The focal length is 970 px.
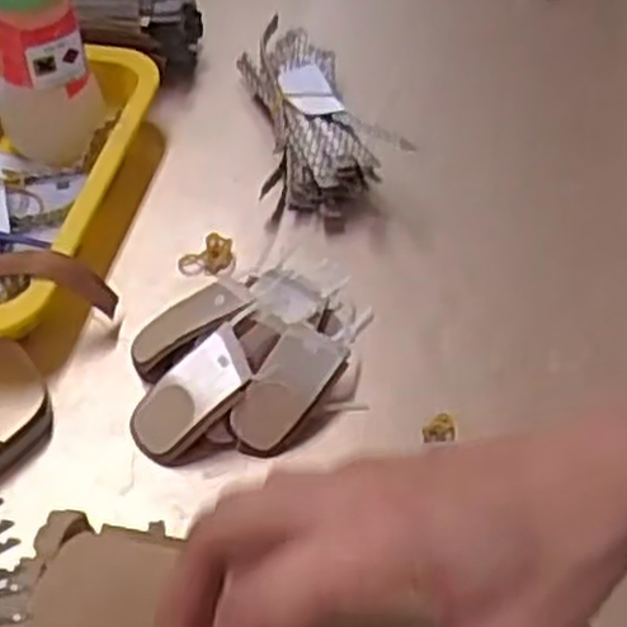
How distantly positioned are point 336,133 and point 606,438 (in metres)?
0.356

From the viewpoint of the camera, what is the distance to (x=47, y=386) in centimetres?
51.5

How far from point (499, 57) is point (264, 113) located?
196 millimetres

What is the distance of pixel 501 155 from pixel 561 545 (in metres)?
0.460

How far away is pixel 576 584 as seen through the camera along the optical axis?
0.265 meters

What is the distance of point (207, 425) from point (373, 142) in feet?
0.727

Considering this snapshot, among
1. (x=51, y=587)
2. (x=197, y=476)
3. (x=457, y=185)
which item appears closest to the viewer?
(x=51, y=587)

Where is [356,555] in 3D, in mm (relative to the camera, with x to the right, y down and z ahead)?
(11, 62, 254)

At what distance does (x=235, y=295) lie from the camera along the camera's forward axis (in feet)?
1.695

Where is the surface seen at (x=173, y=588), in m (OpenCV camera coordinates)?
(-0.040, 0.077, 0.275)

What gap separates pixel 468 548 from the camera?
257 mm

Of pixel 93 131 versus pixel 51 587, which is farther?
pixel 93 131

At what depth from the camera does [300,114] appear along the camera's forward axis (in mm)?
618

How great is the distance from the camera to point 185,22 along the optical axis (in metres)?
0.680

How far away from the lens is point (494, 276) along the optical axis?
577 millimetres

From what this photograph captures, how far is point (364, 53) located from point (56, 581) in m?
0.507

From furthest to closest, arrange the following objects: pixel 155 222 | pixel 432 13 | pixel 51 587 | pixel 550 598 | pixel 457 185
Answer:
pixel 432 13, pixel 457 185, pixel 155 222, pixel 51 587, pixel 550 598

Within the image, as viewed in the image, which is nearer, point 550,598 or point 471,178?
point 550,598

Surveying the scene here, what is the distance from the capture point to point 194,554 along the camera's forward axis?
273 mm

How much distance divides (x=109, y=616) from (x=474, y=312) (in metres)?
0.297

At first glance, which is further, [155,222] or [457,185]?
[457,185]

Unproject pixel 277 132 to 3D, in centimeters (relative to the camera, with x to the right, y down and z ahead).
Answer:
(-2.4, -11.9, 62.9)

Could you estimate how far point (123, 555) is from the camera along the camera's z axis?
362mm
